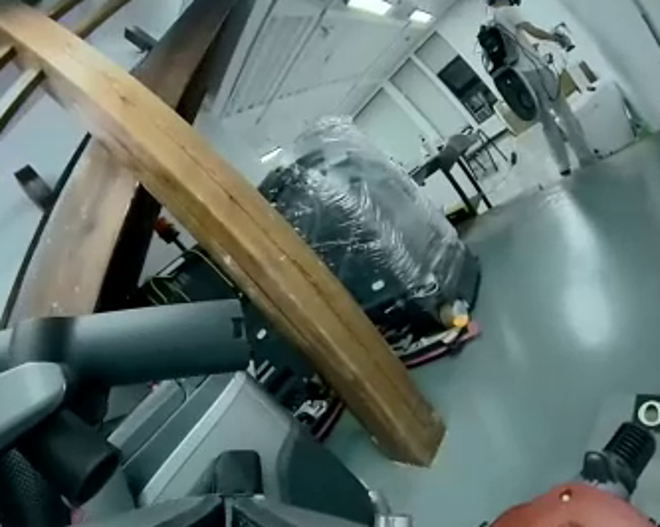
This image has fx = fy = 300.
Give me the depth of the spot at pixel (141, 345). Use centimetres. Leave out the unit.
14.5
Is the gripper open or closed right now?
I can't tell, since no gripper jaws are clearly visible in this view.
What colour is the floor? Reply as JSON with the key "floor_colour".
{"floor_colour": "grey-green"}
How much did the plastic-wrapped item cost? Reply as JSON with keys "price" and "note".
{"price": null, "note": "can't tell the price from a photo"}
For this image, determine the depth of the point at (270, 476). Use centimetres. Leave out the unit.
46.5
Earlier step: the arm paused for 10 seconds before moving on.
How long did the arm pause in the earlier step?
It paused for 10 seconds.
